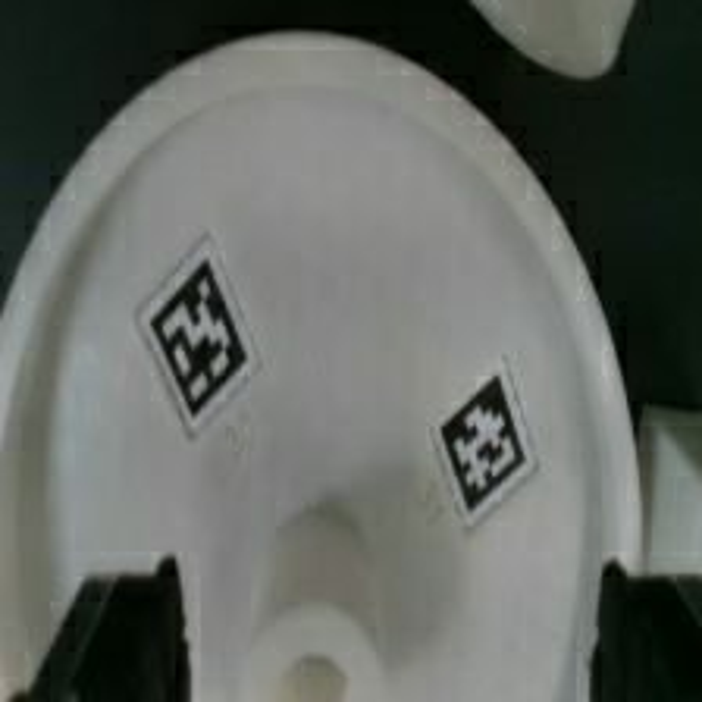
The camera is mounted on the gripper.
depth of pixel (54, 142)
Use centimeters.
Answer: Depth: 13.5 cm.
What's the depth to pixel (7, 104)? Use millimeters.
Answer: I'd estimate 133 mm.
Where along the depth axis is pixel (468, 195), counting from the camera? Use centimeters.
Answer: It's roughly 13.2 cm from the lens.
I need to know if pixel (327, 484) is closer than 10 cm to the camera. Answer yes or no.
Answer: no
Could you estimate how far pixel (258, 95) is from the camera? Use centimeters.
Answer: Pixel (258, 95) sits about 12.4 cm away.
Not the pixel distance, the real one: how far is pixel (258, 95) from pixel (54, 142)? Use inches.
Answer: That's roughly 2.3 in.
